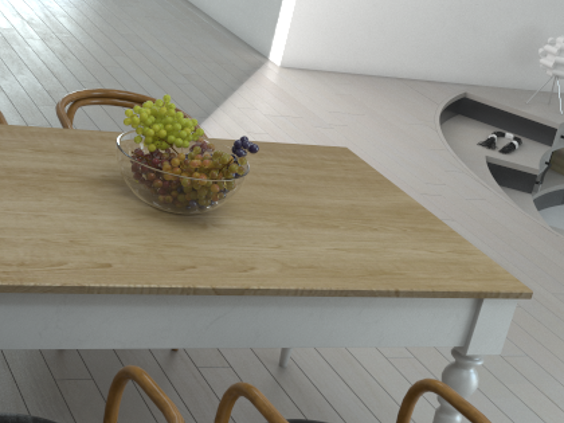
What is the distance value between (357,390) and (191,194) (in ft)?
4.81

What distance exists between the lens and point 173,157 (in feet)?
10.5

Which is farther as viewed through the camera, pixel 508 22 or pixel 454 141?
pixel 508 22

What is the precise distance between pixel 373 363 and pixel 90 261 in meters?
1.89

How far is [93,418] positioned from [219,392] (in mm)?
495

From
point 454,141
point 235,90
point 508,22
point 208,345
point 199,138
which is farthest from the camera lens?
point 508,22

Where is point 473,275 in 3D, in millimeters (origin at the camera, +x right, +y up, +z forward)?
(499, -167, 3249)

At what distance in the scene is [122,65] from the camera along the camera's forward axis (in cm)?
734

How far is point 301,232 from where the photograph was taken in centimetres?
324

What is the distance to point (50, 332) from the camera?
2697 millimetres

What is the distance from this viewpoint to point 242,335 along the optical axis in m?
2.94

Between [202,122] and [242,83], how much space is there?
3.35ft

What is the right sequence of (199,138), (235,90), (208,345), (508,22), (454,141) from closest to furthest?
1. (208,345)
2. (199,138)
3. (235,90)
4. (454,141)
5. (508,22)

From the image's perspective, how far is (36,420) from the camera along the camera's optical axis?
105 inches

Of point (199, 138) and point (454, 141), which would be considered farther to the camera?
point (454, 141)

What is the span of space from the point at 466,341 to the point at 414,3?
5.52 meters

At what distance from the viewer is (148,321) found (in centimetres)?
280

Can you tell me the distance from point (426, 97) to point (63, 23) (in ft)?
8.33

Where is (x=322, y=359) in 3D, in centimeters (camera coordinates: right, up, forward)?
(14, -53, 436)

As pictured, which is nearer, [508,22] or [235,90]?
[235,90]

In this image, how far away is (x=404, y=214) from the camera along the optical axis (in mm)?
3572

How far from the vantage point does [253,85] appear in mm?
7596

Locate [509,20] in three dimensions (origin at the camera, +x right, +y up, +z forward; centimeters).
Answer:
(165, 140, 890)
